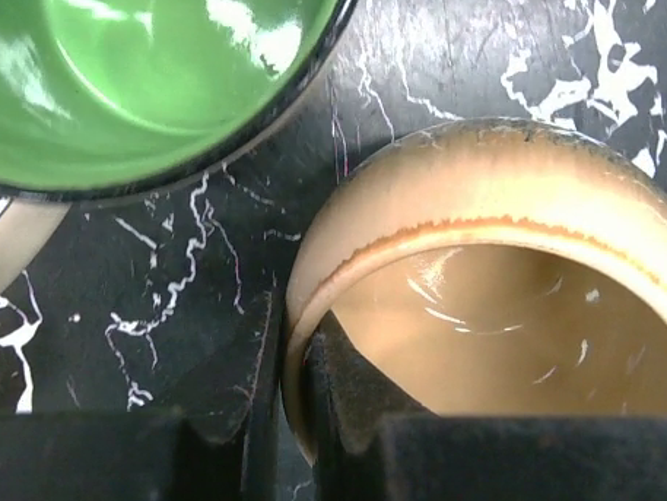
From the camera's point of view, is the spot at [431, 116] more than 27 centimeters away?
No
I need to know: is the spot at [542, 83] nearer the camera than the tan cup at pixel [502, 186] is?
No
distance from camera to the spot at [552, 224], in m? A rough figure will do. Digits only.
0.10
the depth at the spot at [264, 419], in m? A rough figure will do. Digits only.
0.07
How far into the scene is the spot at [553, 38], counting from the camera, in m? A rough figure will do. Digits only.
0.19
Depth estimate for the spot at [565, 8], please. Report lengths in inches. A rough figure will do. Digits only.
7
